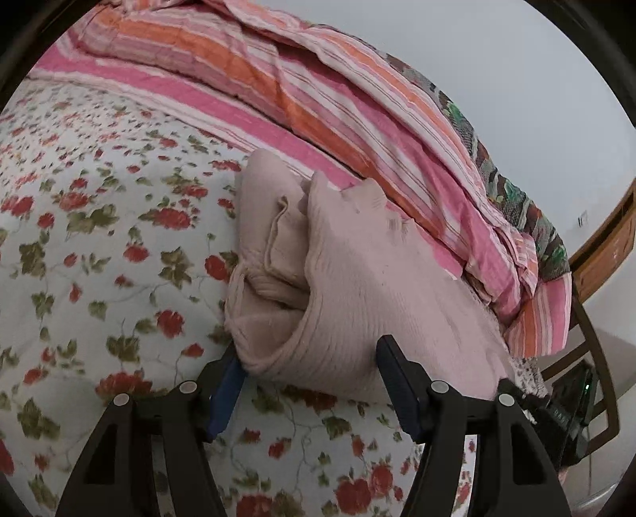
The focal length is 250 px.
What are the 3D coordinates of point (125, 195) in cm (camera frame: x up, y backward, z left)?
(5.2, -11.8, 12.3)

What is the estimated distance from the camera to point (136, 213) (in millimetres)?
117

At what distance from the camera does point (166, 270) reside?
0.111 meters

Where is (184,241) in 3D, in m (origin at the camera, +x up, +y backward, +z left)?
(0.021, -0.130, 0.077)

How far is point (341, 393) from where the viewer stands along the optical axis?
115 millimetres

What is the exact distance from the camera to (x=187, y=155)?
0.601ft

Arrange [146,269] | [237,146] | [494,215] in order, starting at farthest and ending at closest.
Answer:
[494,215]
[237,146]
[146,269]

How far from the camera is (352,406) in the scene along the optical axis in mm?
129

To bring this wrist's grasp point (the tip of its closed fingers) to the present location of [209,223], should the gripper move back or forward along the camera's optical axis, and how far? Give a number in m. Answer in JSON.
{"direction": "forward", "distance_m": 0.022}

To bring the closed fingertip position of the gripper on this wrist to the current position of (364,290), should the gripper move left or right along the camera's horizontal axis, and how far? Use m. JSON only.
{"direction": "right", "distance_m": 0.029}

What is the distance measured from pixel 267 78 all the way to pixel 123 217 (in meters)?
0.280

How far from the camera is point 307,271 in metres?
0.124

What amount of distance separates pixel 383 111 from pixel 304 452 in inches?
15.55

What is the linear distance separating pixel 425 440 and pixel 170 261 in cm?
14.0

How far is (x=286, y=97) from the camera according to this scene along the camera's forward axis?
27.0 centimetres

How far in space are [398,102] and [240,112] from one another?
23.2cm

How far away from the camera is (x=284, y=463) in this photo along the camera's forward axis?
86 mm

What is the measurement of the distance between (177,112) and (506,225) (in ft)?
2.129

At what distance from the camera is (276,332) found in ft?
0.375

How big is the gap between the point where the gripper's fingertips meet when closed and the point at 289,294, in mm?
29

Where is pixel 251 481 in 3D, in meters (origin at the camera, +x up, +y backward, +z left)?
(-0.085, -0.073, 0.026)

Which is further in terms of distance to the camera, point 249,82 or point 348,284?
point 249,82

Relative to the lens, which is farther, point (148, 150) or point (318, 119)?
point (318, 119)

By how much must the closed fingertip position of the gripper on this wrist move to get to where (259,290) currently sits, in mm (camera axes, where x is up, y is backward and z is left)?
(27, -1, 30)

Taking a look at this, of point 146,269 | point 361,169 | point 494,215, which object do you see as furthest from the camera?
point 494,215

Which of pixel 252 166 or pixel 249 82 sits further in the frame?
pixel 249 82

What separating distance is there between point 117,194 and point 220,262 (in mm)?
88
